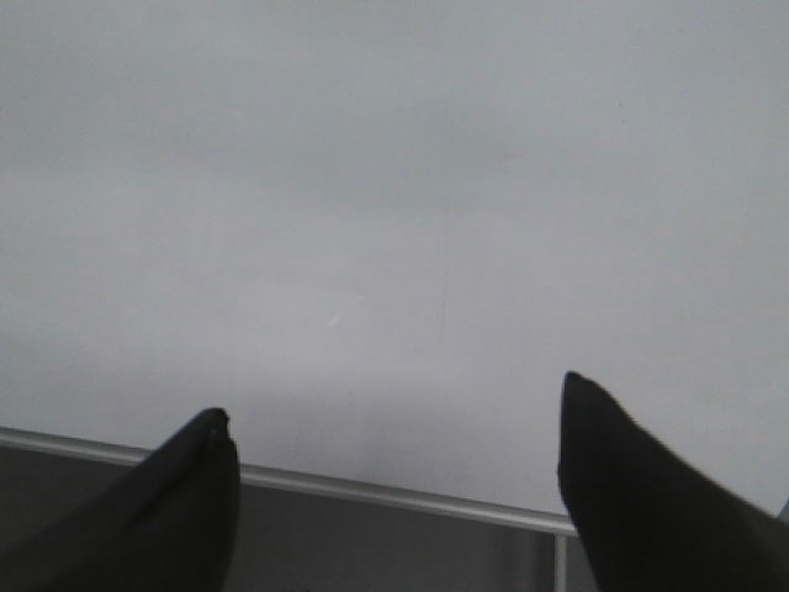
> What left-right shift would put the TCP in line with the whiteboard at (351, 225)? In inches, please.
left by 1.0 in
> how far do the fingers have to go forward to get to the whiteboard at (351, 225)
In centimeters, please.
21.2 cm
